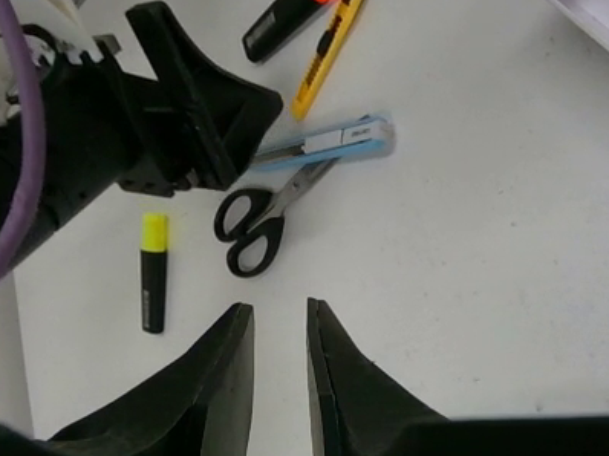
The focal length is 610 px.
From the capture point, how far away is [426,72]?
33.9cm

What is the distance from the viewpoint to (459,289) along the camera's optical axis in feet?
1.06

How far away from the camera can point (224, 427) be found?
8.9 centimetres

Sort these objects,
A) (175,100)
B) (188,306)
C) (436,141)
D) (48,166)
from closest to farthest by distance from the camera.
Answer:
(48,166)
(175,100)
(436,141)
(188,306)

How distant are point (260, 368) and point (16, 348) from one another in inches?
20.03

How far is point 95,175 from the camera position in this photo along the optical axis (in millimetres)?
295

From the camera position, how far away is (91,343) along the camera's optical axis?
0.63m

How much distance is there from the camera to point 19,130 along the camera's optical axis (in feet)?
0.89

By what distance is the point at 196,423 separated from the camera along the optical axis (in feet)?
0.25

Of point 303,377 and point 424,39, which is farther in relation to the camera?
point 303,377

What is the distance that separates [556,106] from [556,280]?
0.08 m

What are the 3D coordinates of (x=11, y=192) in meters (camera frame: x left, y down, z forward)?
(0.128, -0.016, 0.263)

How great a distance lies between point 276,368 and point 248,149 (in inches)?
6.51

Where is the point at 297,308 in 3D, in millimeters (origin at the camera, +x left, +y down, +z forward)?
(5, 55, 412)

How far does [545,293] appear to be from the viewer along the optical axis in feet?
0.96

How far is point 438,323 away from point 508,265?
0.05m

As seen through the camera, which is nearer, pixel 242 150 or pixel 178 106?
pixel 178 106

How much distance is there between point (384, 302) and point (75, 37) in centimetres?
21.8

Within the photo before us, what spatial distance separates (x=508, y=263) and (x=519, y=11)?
12.6cm

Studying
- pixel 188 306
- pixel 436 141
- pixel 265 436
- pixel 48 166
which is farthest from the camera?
pixel 188 306

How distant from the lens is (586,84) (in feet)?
0.91

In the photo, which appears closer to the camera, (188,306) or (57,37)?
(57,37)

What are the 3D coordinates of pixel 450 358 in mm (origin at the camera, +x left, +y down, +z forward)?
(-79, 71, 328)
